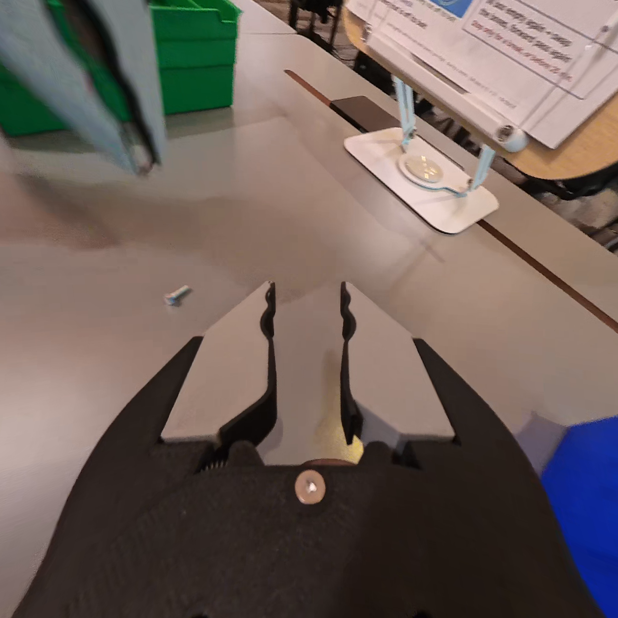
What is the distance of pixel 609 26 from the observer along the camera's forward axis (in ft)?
0.58

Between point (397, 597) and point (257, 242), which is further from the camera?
point (257, 242)

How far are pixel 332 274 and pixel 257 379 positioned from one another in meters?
0.21

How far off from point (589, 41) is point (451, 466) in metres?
0.32

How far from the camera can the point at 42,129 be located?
0.913 ft

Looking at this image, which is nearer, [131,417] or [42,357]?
[131,417]

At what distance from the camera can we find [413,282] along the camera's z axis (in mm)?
290

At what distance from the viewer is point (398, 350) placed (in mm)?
88

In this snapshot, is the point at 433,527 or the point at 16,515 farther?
the point at 16,515

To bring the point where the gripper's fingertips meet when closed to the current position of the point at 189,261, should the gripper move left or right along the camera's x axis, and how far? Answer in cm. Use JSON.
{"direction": "left", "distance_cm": 11.2}

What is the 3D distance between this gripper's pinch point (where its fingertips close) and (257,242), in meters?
0.14

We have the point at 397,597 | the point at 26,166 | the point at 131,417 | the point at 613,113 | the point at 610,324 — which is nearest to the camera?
the point at 397,597

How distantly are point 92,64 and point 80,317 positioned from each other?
0.812 ft

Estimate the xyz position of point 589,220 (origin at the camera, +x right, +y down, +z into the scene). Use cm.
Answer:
(228.9, -71.8, 211.5)

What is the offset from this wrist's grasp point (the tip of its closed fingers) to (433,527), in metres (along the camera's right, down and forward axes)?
(0.022, 0.052, -0.108)

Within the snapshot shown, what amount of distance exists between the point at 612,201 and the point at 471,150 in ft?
5.08

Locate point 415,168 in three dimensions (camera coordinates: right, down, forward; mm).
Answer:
(162, -214, 393)

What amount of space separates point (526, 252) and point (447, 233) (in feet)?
0.41

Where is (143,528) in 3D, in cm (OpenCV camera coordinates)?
(-2.8, 3.7, 4.4)

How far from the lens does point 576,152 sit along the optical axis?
0.21 m

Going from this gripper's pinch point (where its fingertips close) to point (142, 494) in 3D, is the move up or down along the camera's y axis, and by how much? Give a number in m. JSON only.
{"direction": "down", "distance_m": 0.052}

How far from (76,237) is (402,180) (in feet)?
1.31

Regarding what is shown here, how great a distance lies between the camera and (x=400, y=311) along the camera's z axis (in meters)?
0.27

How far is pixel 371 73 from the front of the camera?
2.07 metres

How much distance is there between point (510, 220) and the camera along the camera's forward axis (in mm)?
398

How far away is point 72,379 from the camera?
0.18m

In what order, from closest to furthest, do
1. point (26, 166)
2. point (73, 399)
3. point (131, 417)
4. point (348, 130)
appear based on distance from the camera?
1. point (131, 417)
2. point (73, 399)
3. point (26, 166)
4. point (348, 130)
